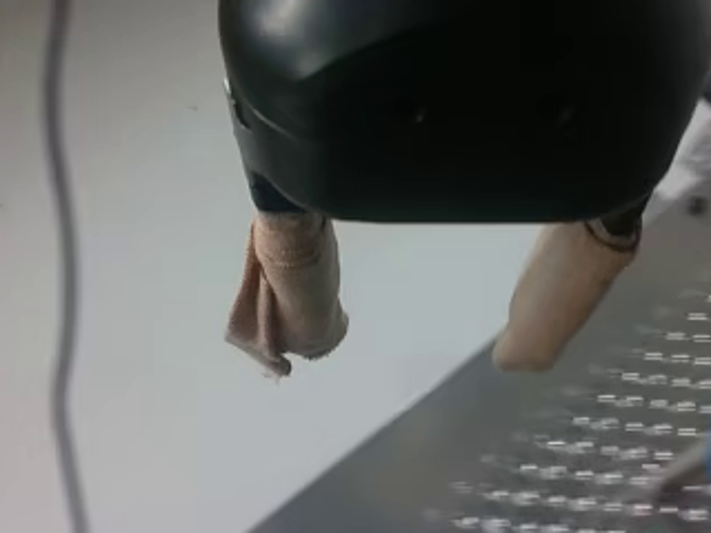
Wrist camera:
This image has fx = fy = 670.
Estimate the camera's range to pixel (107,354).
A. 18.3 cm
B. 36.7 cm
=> B. 36.7 cm
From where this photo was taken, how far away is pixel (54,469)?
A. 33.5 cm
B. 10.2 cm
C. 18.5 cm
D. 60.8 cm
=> A. 33.5 cm
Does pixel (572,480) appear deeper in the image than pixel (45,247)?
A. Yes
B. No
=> B. No
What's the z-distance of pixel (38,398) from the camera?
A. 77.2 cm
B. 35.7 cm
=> B. 35.7 cm
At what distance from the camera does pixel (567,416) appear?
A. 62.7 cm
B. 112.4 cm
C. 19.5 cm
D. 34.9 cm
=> D. 34.9 cm
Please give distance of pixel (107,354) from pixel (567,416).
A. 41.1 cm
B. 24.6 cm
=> B. 24.6 cm
